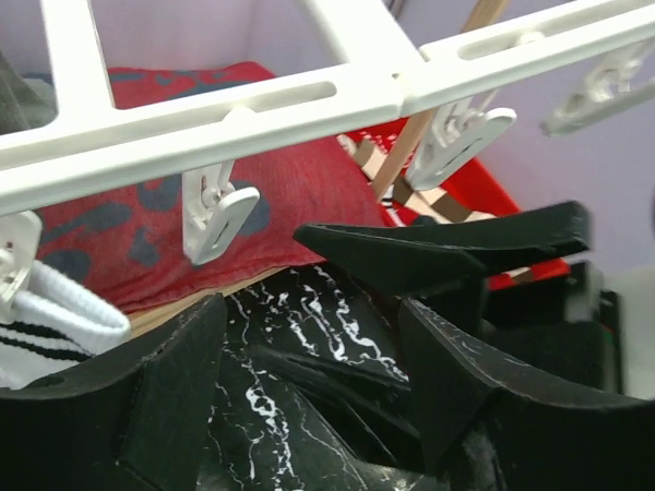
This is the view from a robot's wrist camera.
Give the depth of pixel (390, 399) relative to the camera. Answer in cm.
Approx. 16.1cm
What's the distance from my viewpoint to pixel (132, 440) in cm?
Approx. 7.2cm
Find the depth of pixel (120, 228). Answer in cm.
Approx. 42.6cm
Farther one, pixel (413, 37) or pixel (286, 462)?
Pixel (413, 37)
Of pixel (591, 349) and pixel (133, 54), which is a longer way from the camera?
Pixel (133, 54)
How distant is pixel (286, 462) from pixel (132, 440) in cm?
Approx. 45.4cm
